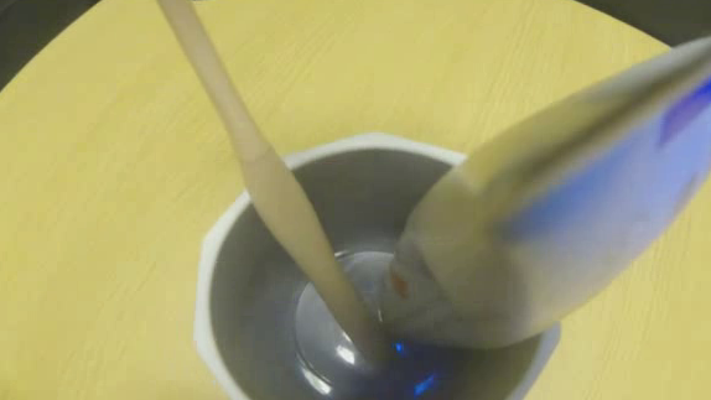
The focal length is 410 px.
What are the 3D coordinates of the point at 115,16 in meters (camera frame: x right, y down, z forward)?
(-0.220, -0.193, 0.278)

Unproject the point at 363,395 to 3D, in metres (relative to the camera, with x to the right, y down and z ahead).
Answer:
(0.002, 0.079, 0.127)

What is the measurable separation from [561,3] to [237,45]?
0.280 m

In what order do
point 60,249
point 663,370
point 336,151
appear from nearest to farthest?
point 336,151, point 663,370, point 60,249

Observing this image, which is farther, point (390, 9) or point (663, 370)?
point (390, 9)

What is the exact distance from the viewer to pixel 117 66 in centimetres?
24.5

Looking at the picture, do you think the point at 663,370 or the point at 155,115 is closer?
the point at 663,370

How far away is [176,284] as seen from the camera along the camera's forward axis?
176 millimetres

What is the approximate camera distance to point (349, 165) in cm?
9.8

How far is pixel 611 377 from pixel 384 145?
177mm

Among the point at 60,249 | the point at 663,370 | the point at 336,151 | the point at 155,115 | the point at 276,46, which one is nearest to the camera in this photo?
the point at 336,151

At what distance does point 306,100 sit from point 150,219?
0.115m

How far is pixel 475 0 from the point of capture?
27.6cm

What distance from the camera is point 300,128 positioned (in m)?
0.215

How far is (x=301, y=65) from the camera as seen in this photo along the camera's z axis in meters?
0.237

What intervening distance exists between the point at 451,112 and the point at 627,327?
16.9cm

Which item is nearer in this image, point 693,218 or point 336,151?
point 336,151

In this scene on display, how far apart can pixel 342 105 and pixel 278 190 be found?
14.9 centimetres

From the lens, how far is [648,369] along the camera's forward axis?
0.495ft

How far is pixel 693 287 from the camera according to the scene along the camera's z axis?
0.170 meters

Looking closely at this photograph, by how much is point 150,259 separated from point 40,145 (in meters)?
0.150

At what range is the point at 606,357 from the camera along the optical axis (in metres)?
0.157

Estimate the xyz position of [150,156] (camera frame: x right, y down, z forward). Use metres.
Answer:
(-0.119, -0.030, 0.208)
